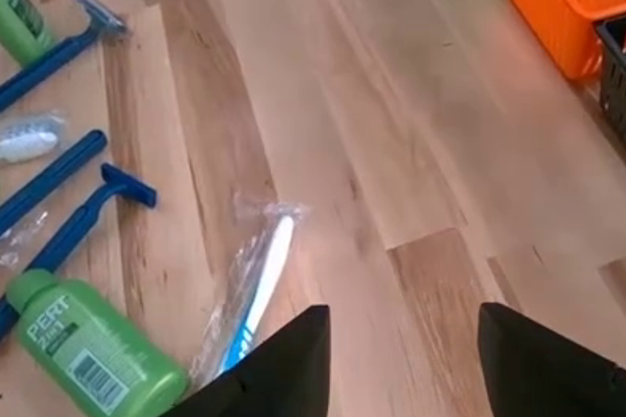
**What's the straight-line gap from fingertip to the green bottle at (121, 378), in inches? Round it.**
Approx. 6 in.

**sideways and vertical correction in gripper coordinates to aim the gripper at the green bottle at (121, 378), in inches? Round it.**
Left: 4 in, down: 3 in.

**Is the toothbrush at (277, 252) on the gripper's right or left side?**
Left.

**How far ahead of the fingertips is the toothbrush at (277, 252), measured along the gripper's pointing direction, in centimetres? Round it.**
Approx. 14 cm.

